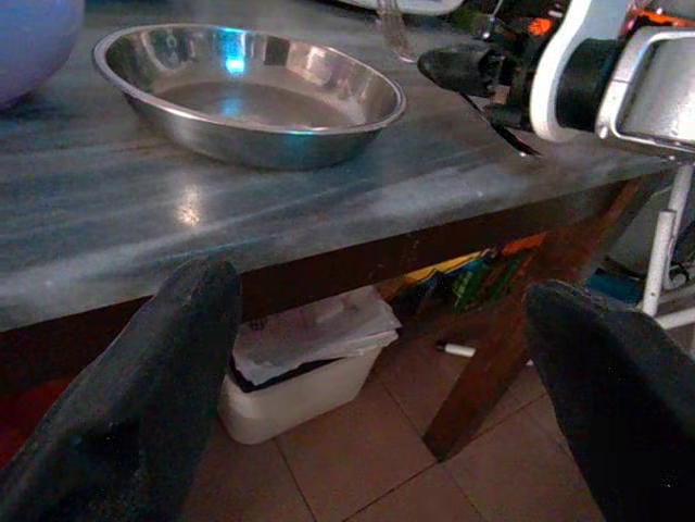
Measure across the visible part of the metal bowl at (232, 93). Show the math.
Real size ~ 13.8 cm
Endpoints: (98, 68), (389, 124)
Size in pixels = sqrt((389 - 98)**2 + (124 - 68)**2) = 296 px
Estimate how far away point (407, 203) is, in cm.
22.5
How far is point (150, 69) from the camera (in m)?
0.239
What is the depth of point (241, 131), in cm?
19.3
